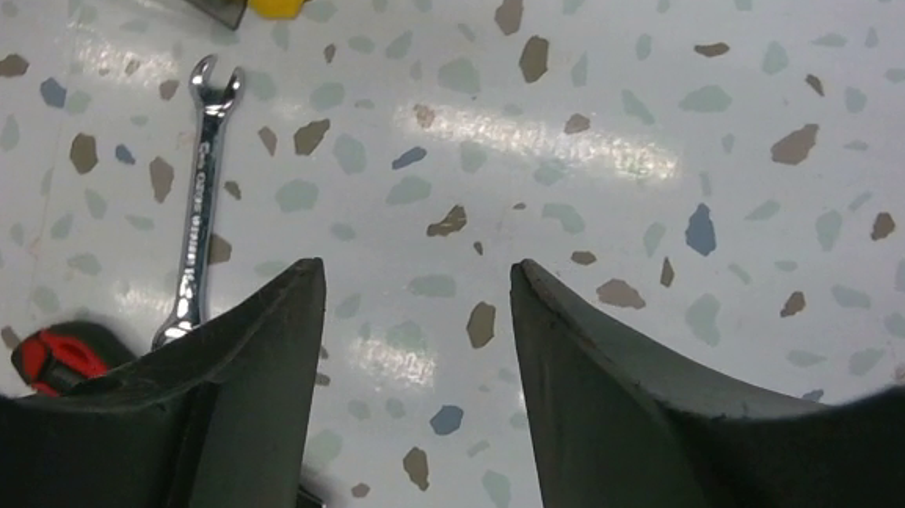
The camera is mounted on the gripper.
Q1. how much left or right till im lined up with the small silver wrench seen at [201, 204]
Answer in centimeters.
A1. Around 10.0 centimeters to the left.

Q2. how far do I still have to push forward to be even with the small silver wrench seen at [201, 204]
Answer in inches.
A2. Close to 3.8 inches.

